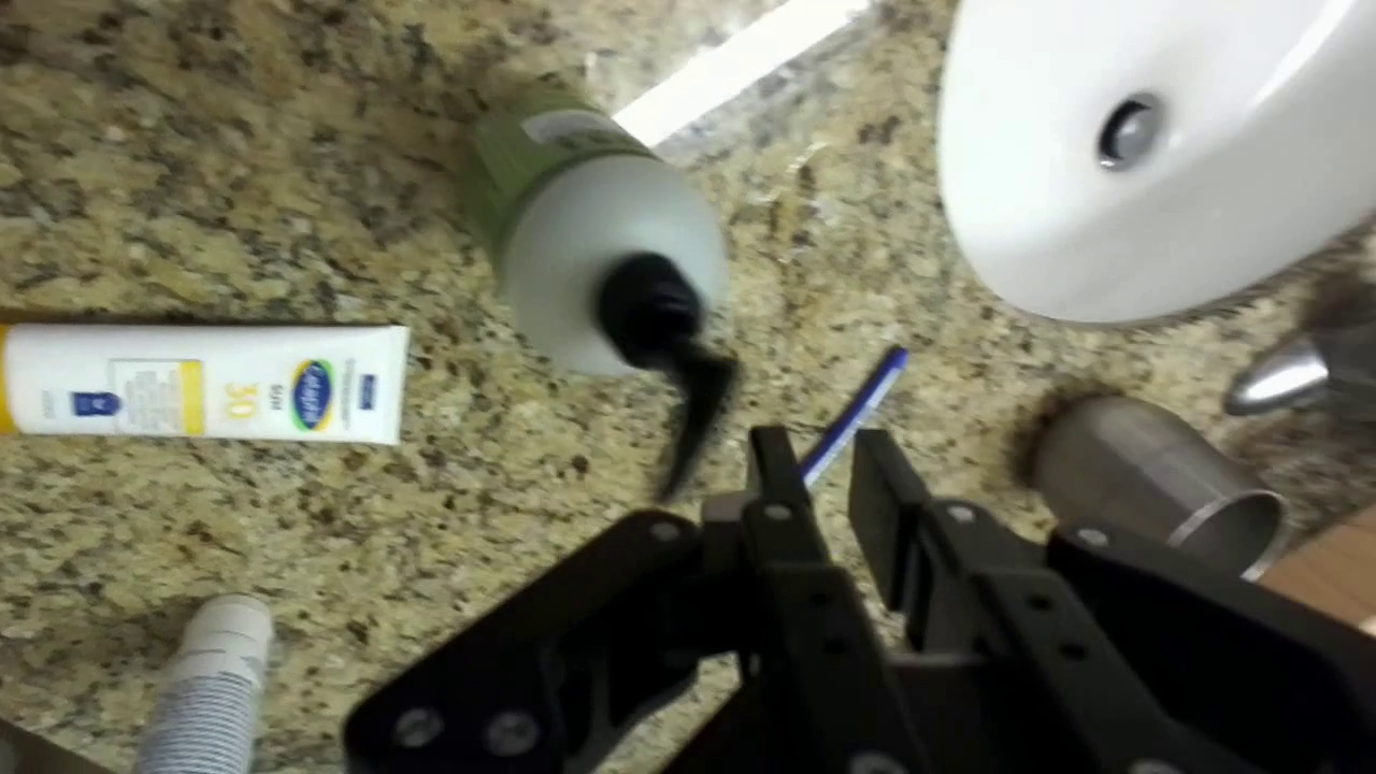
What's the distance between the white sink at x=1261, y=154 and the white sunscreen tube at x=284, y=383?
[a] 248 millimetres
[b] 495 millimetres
b
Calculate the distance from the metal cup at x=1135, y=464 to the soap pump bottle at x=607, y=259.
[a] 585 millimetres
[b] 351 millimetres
b
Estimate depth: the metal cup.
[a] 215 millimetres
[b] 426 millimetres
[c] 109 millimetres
b
